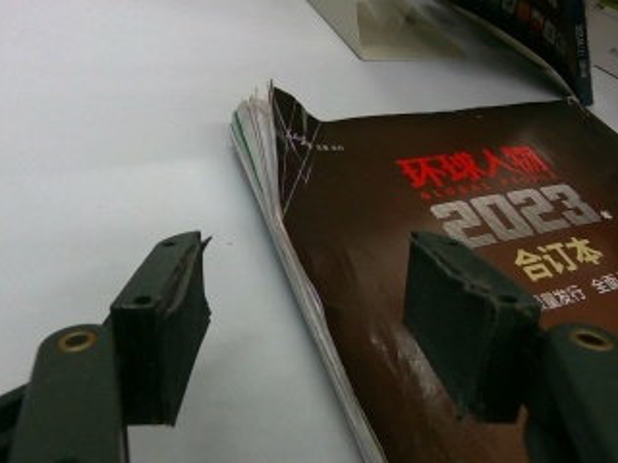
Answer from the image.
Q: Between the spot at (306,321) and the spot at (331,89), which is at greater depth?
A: spot at (331,89)
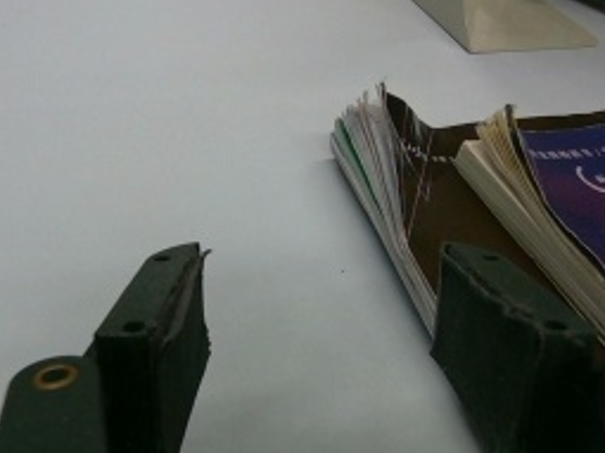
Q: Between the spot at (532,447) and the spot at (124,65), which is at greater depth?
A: spot at (124,65)
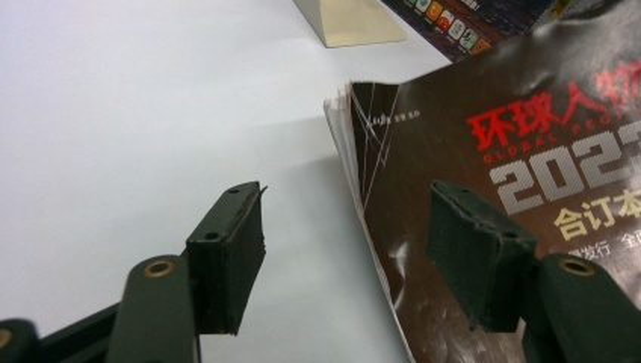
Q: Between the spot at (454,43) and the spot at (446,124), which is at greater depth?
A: spot at (454,43)
